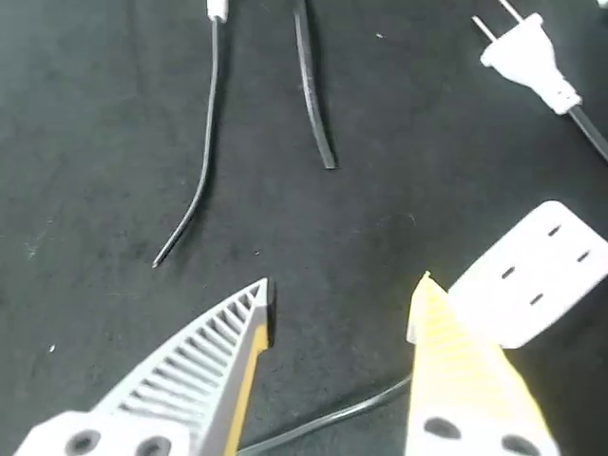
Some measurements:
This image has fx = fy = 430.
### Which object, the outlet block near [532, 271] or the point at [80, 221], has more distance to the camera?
The point at [80, 221]

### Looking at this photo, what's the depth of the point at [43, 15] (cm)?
About 25.8 centimetres

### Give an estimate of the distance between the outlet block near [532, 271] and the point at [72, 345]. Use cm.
About 20.1 centimetres

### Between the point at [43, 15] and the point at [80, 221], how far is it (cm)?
About 13.5 centimetres

